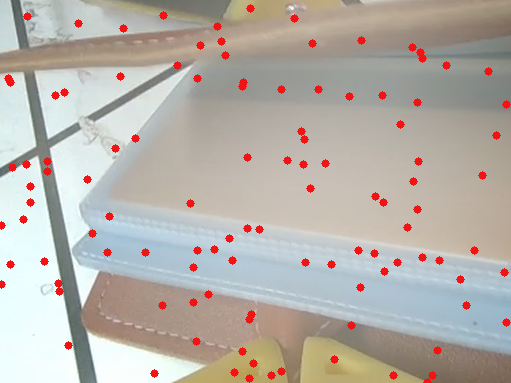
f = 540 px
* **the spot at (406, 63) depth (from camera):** 10.6 centimetres
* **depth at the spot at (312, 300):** 8.6 centimetres
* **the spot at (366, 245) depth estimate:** 8.0 centimetres
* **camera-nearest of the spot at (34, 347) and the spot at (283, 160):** the spot at (283, 160)
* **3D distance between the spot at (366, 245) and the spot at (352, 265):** 0.5 centimetres
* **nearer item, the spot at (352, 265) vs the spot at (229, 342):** the spot at (352, 265)
